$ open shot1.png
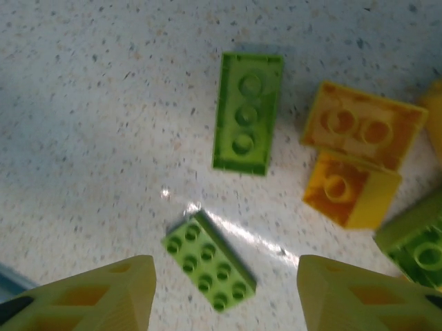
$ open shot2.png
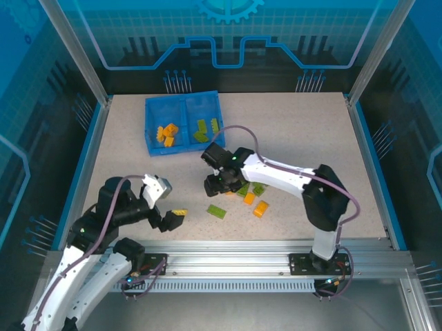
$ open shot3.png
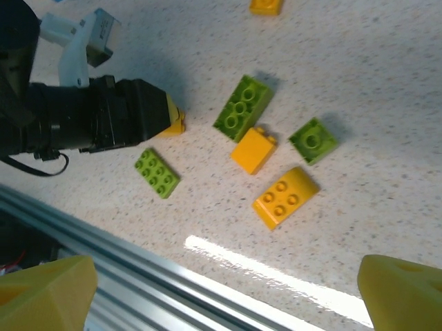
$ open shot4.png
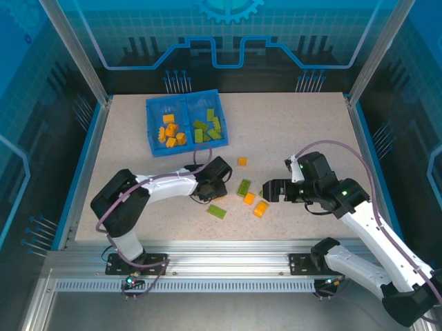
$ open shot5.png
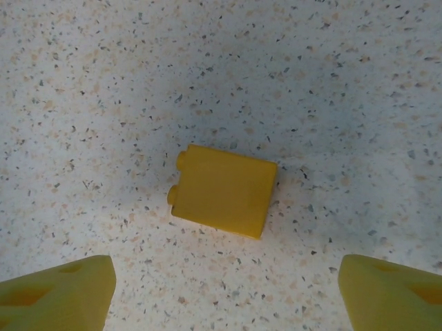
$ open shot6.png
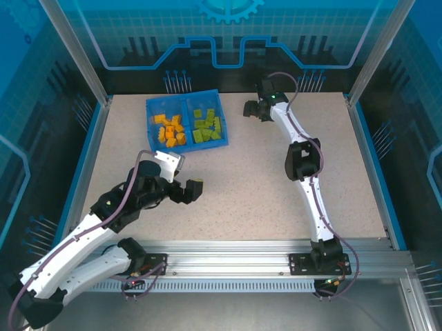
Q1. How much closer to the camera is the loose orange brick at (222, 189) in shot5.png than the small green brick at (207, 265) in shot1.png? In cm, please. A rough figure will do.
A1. 6 centimeters.

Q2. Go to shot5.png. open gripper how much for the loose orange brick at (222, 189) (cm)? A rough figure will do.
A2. About 4 centimeters.

